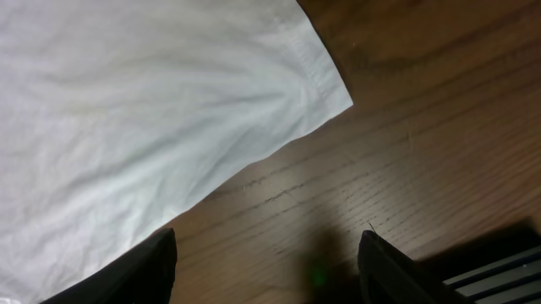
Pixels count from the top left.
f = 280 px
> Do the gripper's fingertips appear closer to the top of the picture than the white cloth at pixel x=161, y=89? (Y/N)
N.
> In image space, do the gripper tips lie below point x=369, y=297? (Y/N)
N.
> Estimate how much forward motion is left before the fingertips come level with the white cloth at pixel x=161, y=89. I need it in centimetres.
Approximately 15.2 centimetres.
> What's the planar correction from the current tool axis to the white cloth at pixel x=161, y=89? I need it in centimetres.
Left 8.8 centimetres, up 2.4 centimetres.
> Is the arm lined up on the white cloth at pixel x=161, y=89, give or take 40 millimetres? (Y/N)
N
